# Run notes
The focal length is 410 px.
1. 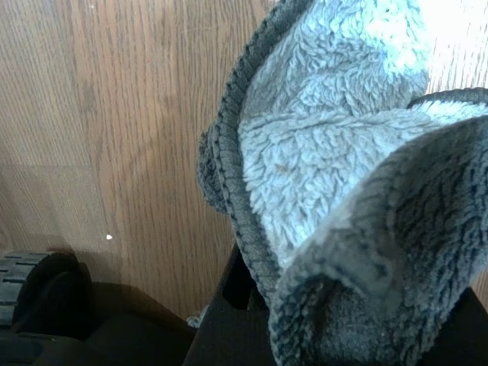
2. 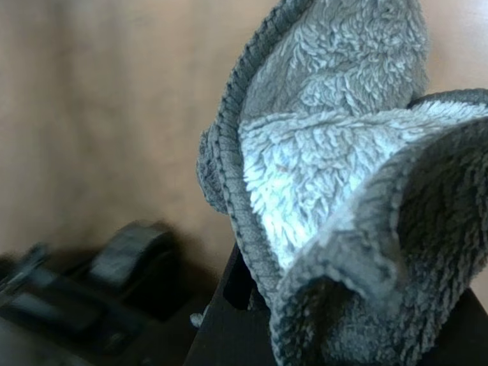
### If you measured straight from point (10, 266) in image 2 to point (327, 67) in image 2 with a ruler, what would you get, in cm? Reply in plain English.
Roughly 54.5 cm.

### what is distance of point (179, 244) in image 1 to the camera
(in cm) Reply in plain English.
Approximately 55.5 cm.

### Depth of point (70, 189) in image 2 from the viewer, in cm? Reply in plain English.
I'd say 73.2 cm.

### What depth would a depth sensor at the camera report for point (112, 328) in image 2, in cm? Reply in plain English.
Approximately 48.0 cm.

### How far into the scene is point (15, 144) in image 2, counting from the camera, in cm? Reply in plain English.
72.3 cm, roughly.

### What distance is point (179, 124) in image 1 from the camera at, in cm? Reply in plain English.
That's 49.7 cm.

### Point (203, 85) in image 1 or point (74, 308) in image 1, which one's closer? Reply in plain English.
Point (203, 85) in image 1 is closest.

